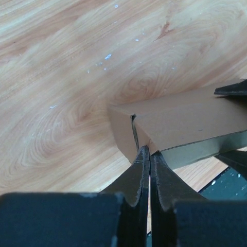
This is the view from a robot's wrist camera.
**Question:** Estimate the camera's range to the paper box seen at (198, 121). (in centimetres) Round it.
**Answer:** approx. 15 cm

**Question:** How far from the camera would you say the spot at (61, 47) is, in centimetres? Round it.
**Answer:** approx. 24 cm

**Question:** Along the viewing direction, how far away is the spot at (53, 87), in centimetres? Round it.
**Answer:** approx. 24 cm

